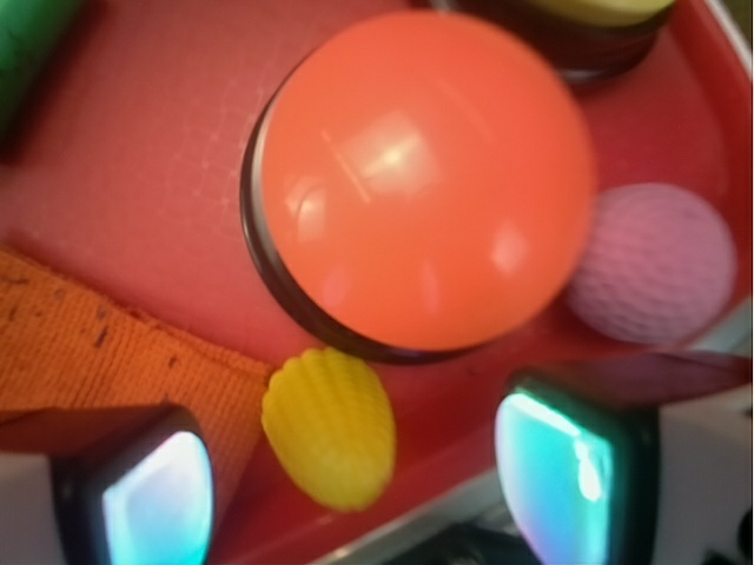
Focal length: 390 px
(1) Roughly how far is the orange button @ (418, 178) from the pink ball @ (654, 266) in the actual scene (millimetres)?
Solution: 54mm
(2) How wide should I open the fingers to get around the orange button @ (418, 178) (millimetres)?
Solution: 69mm
